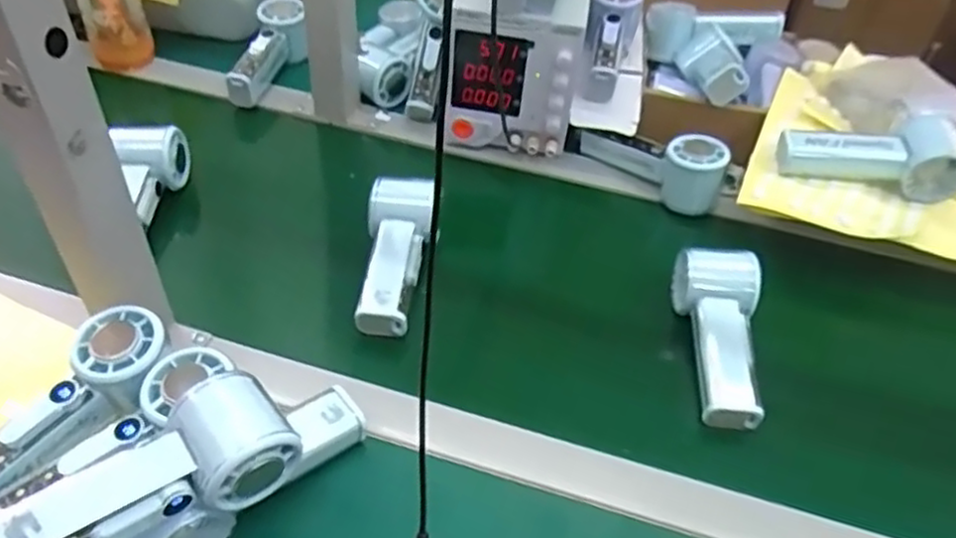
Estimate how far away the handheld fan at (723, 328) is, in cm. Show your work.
Opposite edges: (714, 249), (719, 427)
Real size ≈ 14.0 cm
Apparent size = √((719 − 714)² + (427 − 249)²) = 178 px
Focal length ≈ 700 px
Depth = focal length × real size / apparent size = 700 × 14.0 / 178 = 55.1 cm
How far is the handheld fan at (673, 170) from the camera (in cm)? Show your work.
Opposite edges: (579, 150), (731, 155)
Real size ≈ 14.9 cm
Apparent size = √((731 − 579)² + (155 − 150)²) = 152 px
Depth = focal length × real size / apparent size = 700 × 14.9 / 152 = 68.6 cm
